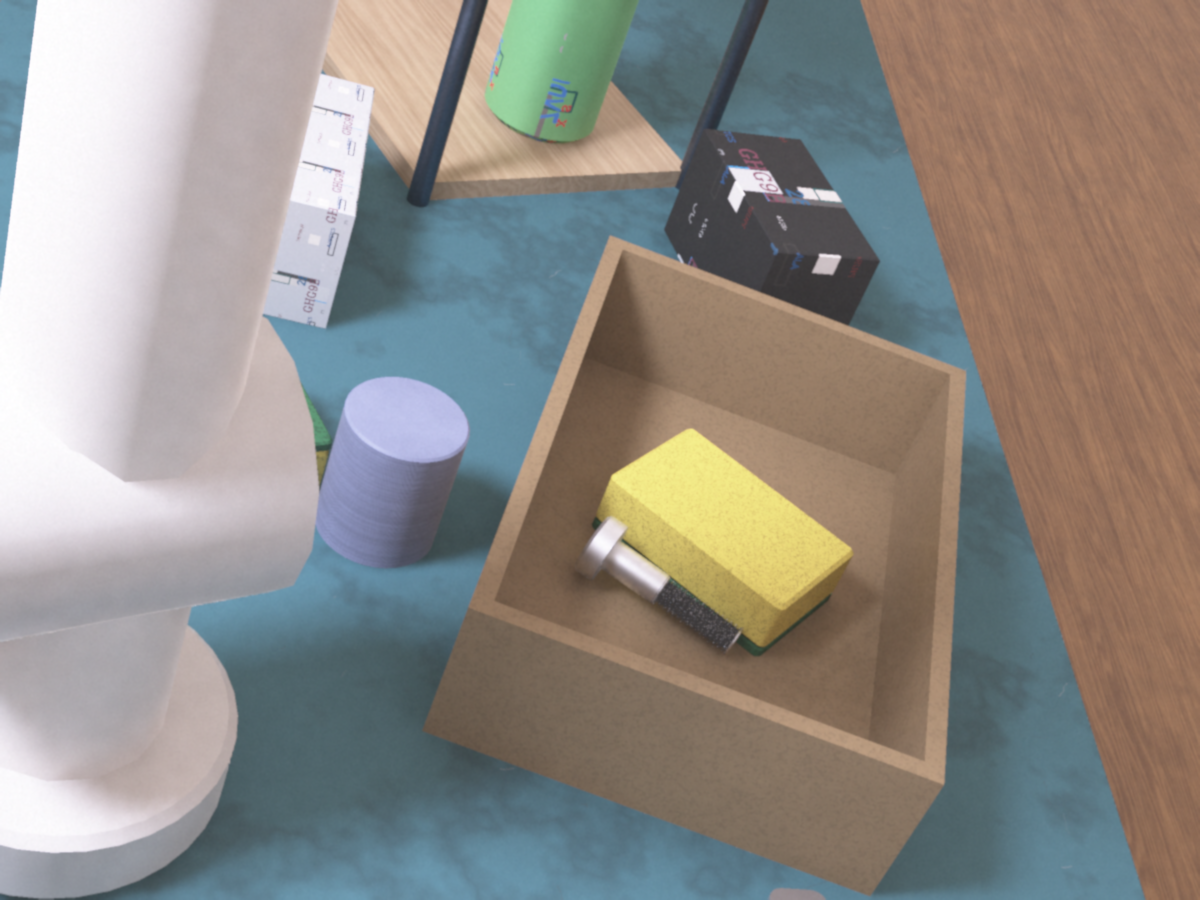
How far back from the lens is the box at x=770, y=224?
(A) 194.2 centimeters
(B) 100.8 centimeters
(B) 100.8 centimeters
i need the depth for the sponge at x=725, y=538
(A) 84.9 centimeters
(B) 147.2 centimeters
(A) 84.9 centimeters
Depth to pixel x=816, y=250, please.
(A) 100.2 centimeters
(B) 185.2 centimeters
(A) 100.2 centimeters
